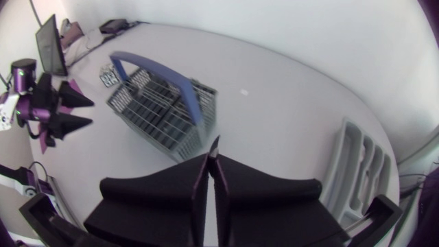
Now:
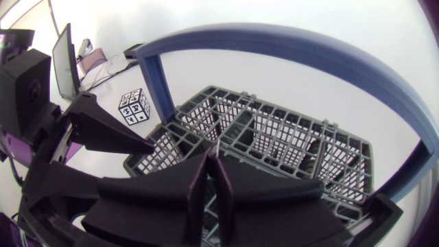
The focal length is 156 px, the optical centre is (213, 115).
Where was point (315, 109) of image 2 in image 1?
[227, 72]
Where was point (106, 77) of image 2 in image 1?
[86, 51]
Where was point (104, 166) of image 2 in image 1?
[92, 115]
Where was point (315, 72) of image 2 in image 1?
[243, 44]
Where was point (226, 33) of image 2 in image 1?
[129, 59]
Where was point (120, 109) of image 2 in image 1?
[100, 77]
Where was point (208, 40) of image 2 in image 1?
[126, 60]
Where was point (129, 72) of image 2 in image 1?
[105, 46]
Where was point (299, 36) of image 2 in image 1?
[138, 61]
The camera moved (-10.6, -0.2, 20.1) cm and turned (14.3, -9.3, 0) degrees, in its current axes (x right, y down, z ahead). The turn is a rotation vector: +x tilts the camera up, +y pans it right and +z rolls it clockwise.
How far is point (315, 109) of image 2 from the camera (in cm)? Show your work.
Same point in image 1: (227, 72)
Lens distortion: too large to triangulate
Estimated depth ≈ 30.0 cm
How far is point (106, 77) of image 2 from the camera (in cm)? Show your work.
Same point in image 1: (86, 51)
Lens distortion: too large to triangulate
Estimated depth ≈ 69.3 cm
